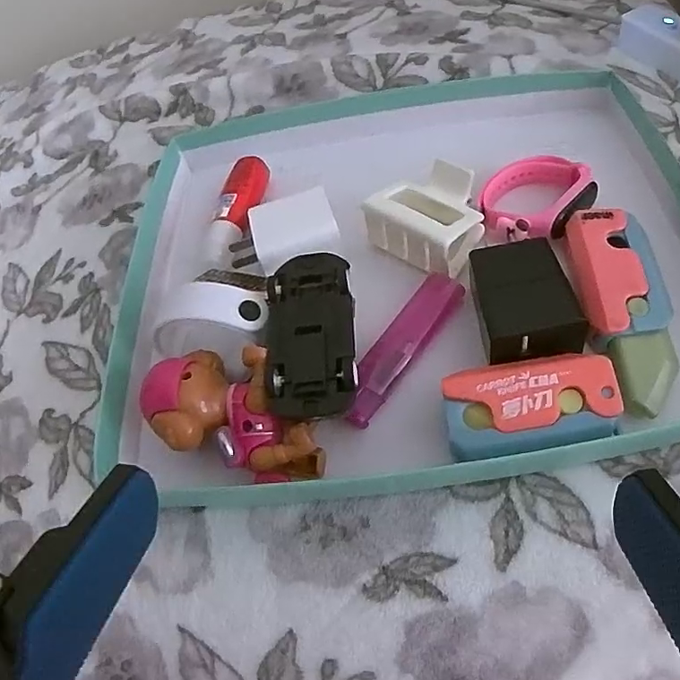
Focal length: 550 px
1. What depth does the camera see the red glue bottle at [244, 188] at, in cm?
Depth: 29.8 centimeters.
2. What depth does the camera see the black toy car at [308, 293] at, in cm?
Depth: 22.6 centimeters.
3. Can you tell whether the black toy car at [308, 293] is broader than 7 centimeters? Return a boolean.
false
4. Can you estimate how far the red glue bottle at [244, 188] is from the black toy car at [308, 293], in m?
Straight line: 0.105 meters.
